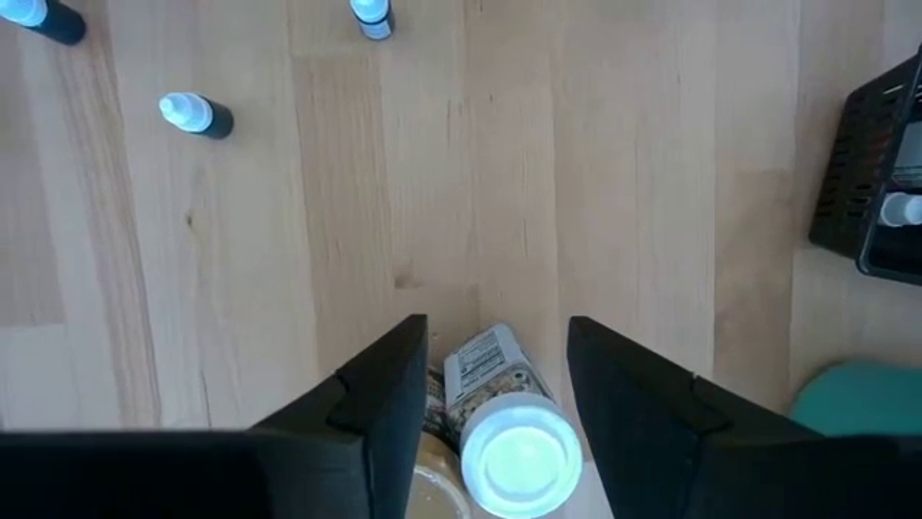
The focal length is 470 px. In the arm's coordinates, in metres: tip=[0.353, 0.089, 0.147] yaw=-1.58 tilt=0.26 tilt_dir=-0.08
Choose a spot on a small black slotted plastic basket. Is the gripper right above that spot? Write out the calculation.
Small black slotted plastic basket: at (882, 110)
Spot straight below the gripper: (473, 262)
Error right in the image ≈ 0.202 m
Error up in the image ≈ 0.080 m
Image right, in the arm's axes = (cos(yaw), sin(yaw)) = (cos(-1.58), sin(-1.58)) = (-0.009, -1.000)
Image up, in the arm's axes = (-sin(yaw), cos(yaw)) = (1.000, -0.009)
Move = error right * image right + error up * image up = 0.202 * (-0.009, -1.000) + 0.080 * (1.000, -0.009) = (0.078, -0.203) m
Goal = tip + move = (0.353, 0.089) + (0.078, -0.203) = (0.431, -0.114) m
Length of the move = sqrt(0.078^2 + (-0.203)^2) = 0.217 m
Lined up (within 0.02 m)? 0.217 >= 0.02, so no
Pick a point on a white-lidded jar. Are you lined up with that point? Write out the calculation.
White-lidded jar: at (520, 440)
Spot straight below the gripper: (473, 262)
Error right in the image ≈ 0.012 m
Error up in the image ≈ -0.053 m
Image right, in the arm's axes = (cos(yaw), sin(yaw)) = (cos(-1.58), sin(-1.58)) = (-0.009, -1.000)
Image up, in the arm's axes = (-sin(yaw), cos(yaw)) = (1.000, -0.009)
Move = error right * image right + error up * image up = 0.012 * (-0.009, -1.000) + (-0.053) * (1.000, -0.009) = (-0.053, -0.012) m
Goal = tip + move = (0.353, 0.089) + (-0.053, -0.012) = (0.300, 0.077) m
Length of the move = sqrt((-0.053)^2 + (-0.012)^2) = 0.054 m
Lined up (within 0.02 m)? 0.054 >= 0.02, so no
